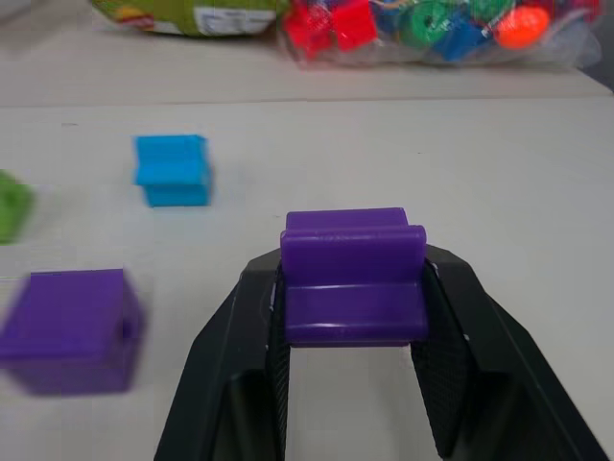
[request] hey which is further back, pixel x=563, y=28 or pixel x=327, y=228
[reply] pixel x=563, y=28
[request] i need the depth for the purple block near x=353, y=275
Answer in centimeters. Leave out the unit.
[reply] 8.0
[request] how far away is pixel x=169, y=419 from the camera in this shot
Answer in centimeters. Leave out the unit.
[reply] 5.6
[request] Which is nearest the camera out of pixel x=544, y=34 and pixel x=237, y=287?
[reply] pixel x=237, y=287
[request] Depth order question: does pixel x=35, y=354 come after pixel x=342, y=60 going away from the camera?
[reply] no
[request] What distance separates pixel x=327, y=228 from the purple block near x=353, y=275, in centimeters? Leave out the unit.
[reply] 1.1
